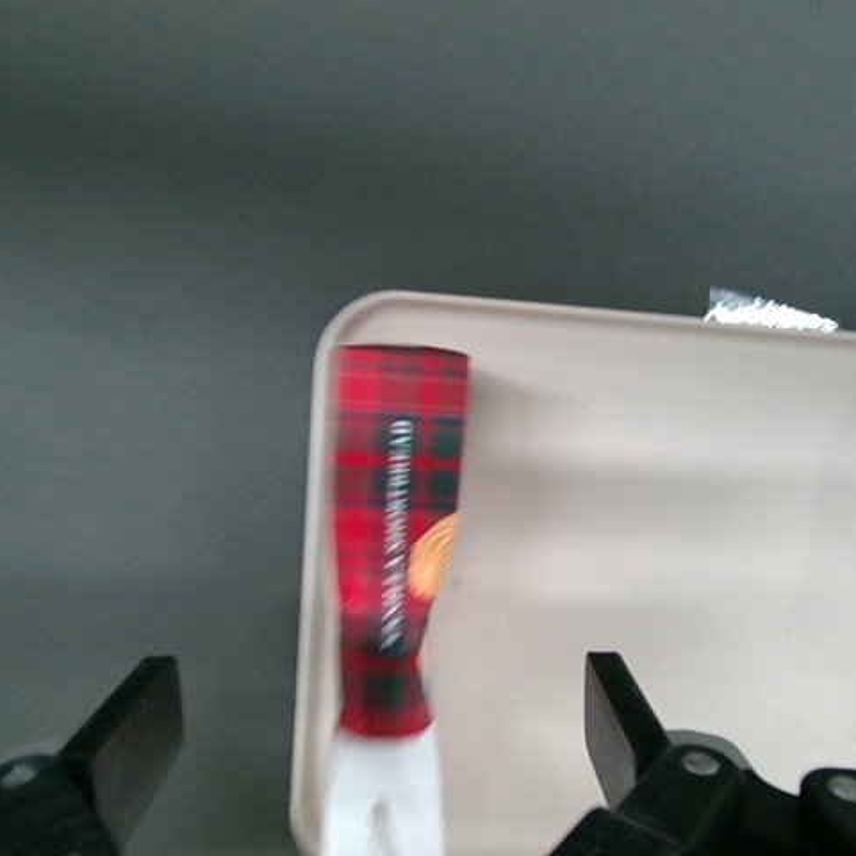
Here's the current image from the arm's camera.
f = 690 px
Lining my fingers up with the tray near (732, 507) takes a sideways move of 6.2 in to the right.
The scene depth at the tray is 12.8 in.
